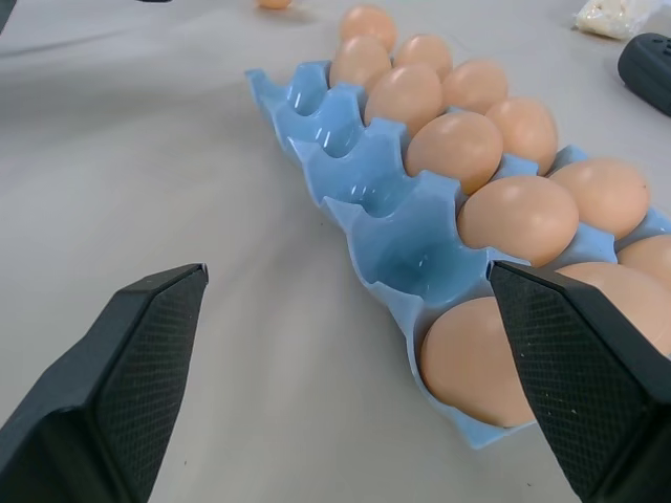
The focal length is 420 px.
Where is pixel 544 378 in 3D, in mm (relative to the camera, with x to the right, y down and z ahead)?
(41, 25, 79)

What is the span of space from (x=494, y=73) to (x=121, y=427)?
0.836ft

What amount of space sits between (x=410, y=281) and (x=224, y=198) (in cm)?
10.7

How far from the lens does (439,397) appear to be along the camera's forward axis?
13.0 cm

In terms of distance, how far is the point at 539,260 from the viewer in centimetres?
15.6

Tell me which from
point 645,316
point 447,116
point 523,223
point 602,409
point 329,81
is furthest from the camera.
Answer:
point 329,81

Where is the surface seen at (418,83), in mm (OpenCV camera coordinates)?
(47, -89, 217)

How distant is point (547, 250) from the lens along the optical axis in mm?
154

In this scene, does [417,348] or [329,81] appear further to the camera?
[329,81]

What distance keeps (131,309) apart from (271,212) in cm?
14.6

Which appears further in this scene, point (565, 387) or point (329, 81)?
point (329, 81)

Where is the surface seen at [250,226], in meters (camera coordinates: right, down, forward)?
(-0.039, -0.012, 0.203)

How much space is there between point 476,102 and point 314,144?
0.099 m

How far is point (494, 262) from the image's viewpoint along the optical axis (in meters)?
0.104

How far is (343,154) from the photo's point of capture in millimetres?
229

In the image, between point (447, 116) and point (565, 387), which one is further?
point (447, 116)

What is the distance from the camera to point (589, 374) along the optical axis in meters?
0.066

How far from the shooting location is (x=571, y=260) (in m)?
0.156

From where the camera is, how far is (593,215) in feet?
0.543

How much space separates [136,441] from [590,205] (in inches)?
6.98

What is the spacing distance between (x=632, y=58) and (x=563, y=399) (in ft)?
1.305

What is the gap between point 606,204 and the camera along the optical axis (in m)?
0.165

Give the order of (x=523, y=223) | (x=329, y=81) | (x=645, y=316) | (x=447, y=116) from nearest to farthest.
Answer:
1. (x=645, y=316)
2. (x=523, y=223)
3. (x=447, y=116)
4. (x=329, y=81)
